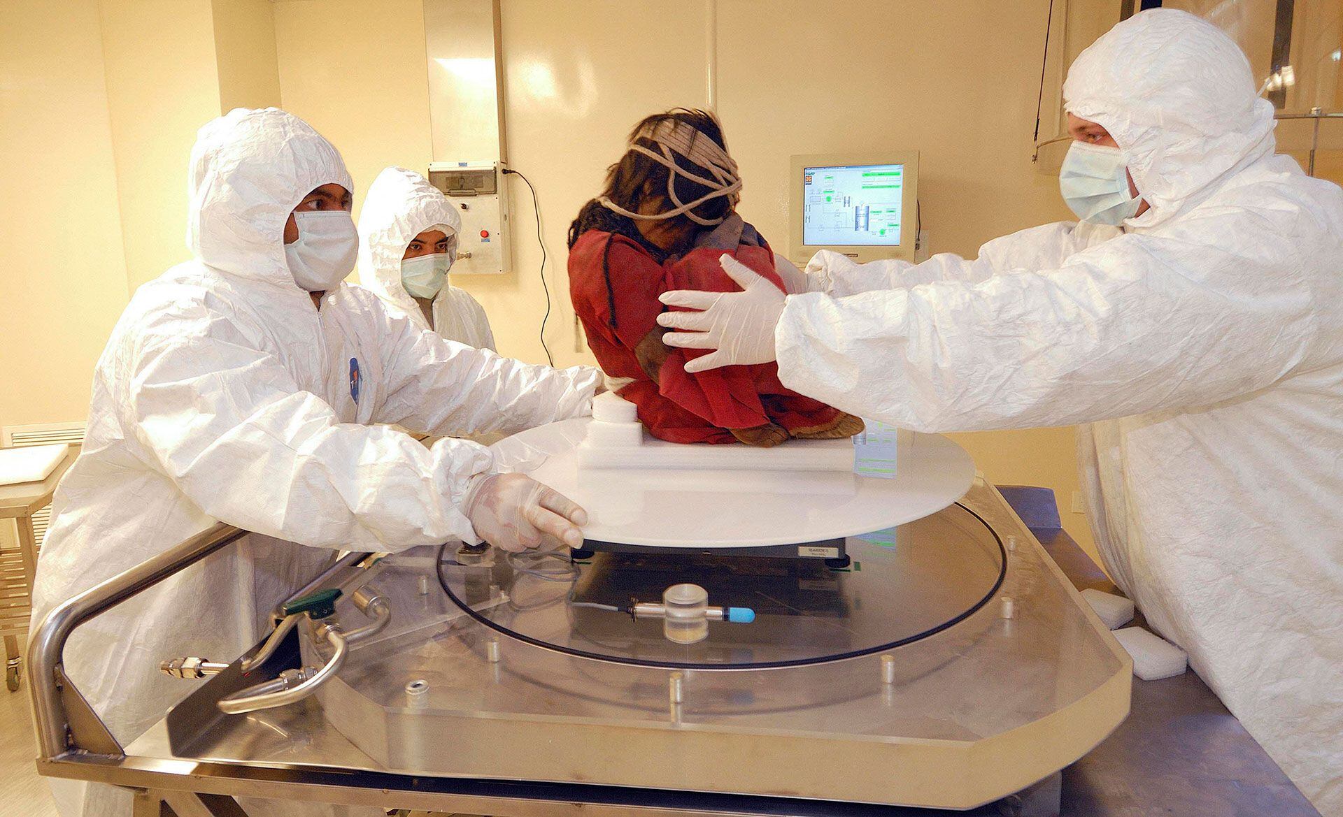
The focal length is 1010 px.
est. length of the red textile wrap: 0.4 meters
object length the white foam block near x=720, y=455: 0.4 meters
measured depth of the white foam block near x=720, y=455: 1.5 meters
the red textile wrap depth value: 1.5 meters
